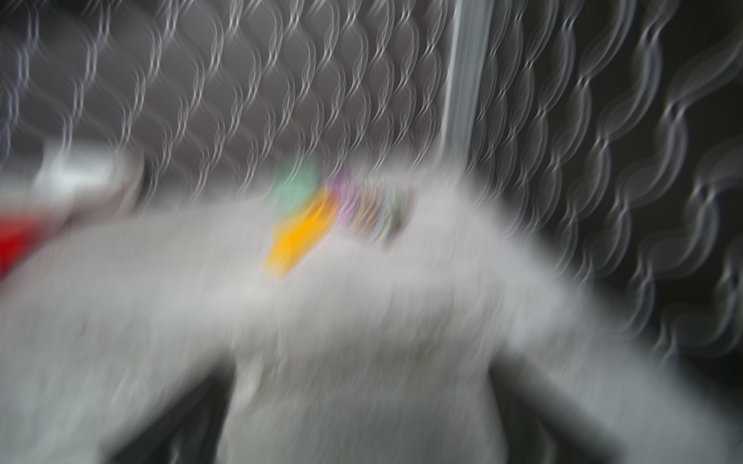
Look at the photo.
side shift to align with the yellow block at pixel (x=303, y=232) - left by 6.1 centimeters
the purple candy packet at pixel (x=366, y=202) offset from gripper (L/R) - right by 1.5 centimeters
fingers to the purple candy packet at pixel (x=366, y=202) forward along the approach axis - 24.9 centimeters
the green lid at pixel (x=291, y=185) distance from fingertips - 31.9 centimeters
